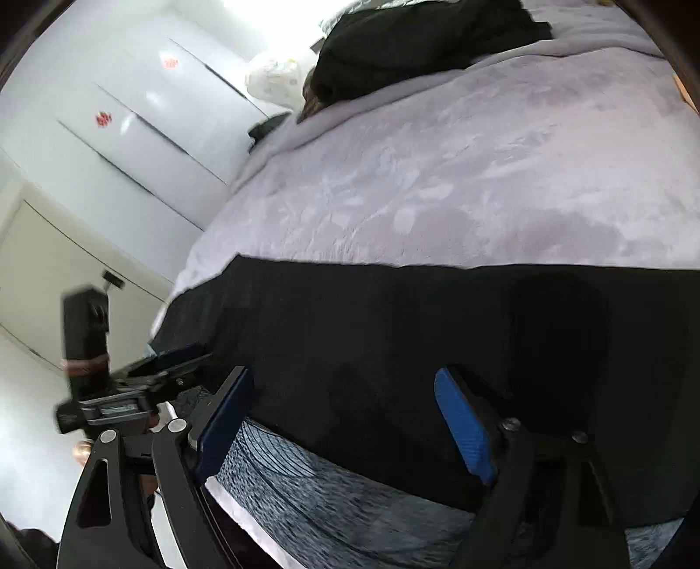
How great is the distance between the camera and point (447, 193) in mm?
150

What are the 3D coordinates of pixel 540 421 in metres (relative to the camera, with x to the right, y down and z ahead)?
(0.069, 0.045, 0.070)

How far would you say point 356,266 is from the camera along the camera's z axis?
0.17m

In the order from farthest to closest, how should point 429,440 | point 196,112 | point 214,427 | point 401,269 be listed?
point 196,112 > point 401,269 > point 429,440 > point 214,427

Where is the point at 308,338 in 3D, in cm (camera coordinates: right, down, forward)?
(-2.3, 2.8, 17.2)

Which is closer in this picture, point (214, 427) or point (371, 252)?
point (214, 427)

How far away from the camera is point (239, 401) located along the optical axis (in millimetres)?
92

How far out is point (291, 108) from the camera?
1.67 m

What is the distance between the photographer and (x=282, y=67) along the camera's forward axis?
1.40 m

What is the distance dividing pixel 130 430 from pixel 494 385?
0.894ft

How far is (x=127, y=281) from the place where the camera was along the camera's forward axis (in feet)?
4.66

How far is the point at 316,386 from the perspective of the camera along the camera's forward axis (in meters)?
0.15

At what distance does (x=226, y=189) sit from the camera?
1.59 metres

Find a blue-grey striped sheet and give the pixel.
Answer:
[332,503]

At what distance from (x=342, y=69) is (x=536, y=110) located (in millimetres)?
354

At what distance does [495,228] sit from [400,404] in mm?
95

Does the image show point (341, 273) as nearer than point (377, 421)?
No

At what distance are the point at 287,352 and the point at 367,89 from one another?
0.41m

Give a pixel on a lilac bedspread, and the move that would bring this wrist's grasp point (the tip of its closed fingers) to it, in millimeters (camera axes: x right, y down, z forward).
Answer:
(460, 174), offset (73, -114, 21)
